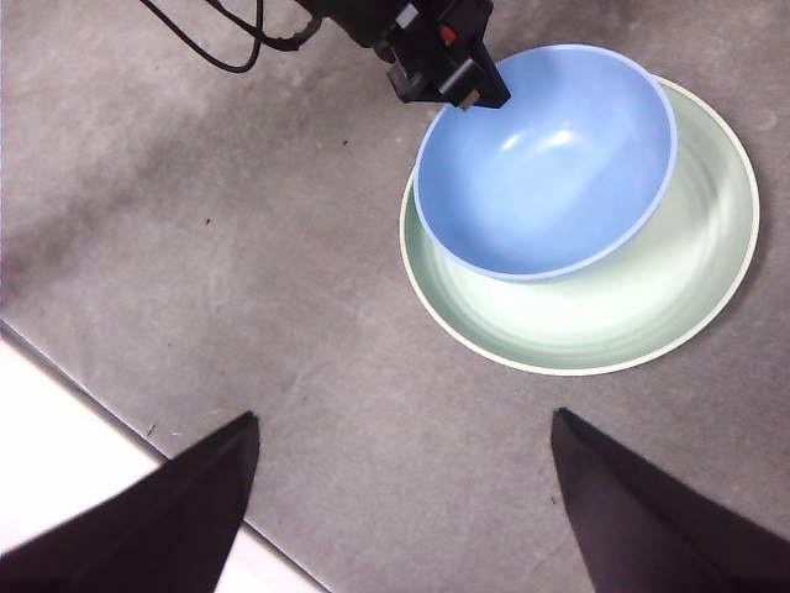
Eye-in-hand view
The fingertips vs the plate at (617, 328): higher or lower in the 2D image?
Lower

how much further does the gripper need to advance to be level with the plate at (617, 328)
18.3 centimeters

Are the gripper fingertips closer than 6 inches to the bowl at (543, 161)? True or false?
False

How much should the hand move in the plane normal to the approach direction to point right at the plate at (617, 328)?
Right by 12.0 centimeters; down by 6.0 centimeters

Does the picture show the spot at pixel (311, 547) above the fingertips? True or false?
False

